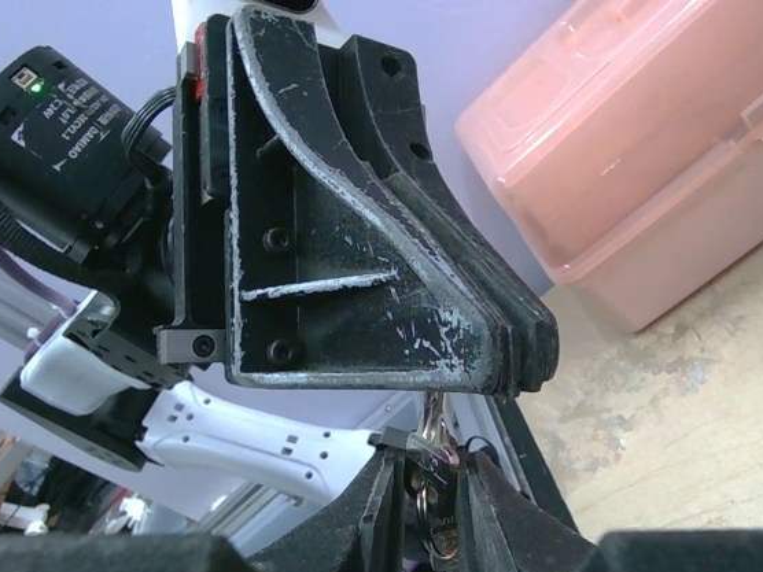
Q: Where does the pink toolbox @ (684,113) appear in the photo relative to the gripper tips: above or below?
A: Above.
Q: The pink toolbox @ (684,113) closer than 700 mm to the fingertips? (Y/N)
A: Y.
